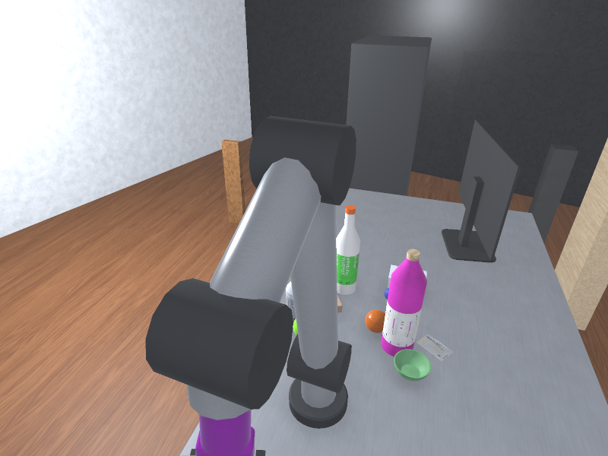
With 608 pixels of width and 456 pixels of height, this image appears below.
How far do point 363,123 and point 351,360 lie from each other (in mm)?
1733

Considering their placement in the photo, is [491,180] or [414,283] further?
[491,180]

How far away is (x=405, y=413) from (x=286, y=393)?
0.284m

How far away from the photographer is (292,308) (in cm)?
114.4

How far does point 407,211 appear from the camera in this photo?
1.818 meters

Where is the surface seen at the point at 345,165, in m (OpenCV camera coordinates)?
(0.055, -0.083, 0.527)

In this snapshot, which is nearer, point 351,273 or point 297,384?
point 297,384

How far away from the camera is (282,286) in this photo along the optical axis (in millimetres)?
442

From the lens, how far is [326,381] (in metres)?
0.827

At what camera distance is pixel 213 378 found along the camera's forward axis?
0.371 metres

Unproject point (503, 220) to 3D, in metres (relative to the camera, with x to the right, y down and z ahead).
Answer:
(0.611, -0.022, 1.221)

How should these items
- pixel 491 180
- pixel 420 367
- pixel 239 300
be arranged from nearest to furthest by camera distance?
pixel 239 300 → pixel 420 367 → pixel 491 180

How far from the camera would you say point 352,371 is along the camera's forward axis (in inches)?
40.73

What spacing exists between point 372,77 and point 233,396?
7.386 feet

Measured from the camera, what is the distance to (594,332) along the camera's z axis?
2.205 meters

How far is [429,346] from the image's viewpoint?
1.112 m

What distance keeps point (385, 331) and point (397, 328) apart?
1.95 inches
